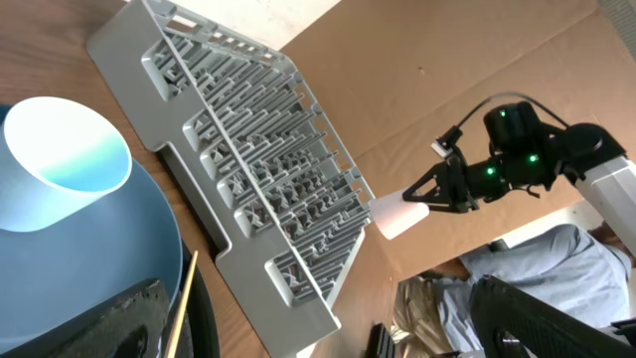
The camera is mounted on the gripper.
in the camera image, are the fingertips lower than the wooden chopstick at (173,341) No
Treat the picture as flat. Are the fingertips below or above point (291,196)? Below
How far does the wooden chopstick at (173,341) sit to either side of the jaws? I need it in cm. Left 13 cm
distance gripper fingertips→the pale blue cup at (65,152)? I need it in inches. 10 in
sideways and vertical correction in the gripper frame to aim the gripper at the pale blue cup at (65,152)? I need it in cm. Left 20 cm / down 2 cm
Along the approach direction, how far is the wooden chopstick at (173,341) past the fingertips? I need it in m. 0.12 m
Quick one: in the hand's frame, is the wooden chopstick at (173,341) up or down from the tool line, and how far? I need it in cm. Down 18 cm
